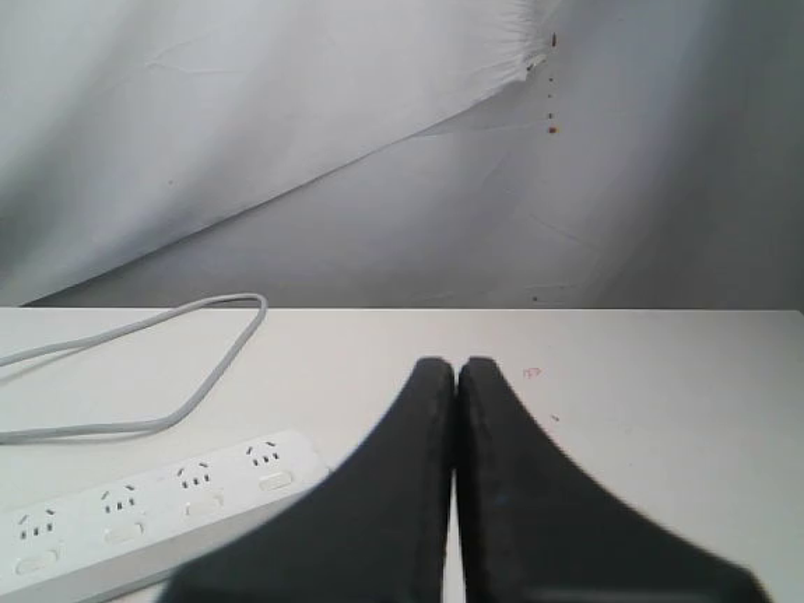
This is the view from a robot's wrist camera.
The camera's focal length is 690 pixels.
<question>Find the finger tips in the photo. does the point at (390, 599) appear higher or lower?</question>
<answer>lower</answer>
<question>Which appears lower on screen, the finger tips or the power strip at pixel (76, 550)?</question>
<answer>the power strip at pixel (76, 550)</answer>
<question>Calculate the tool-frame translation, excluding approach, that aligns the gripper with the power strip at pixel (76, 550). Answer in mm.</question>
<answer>left: 194 mm, down: 205 mm</answer>
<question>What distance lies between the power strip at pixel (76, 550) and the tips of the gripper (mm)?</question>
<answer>340 mm</answer>
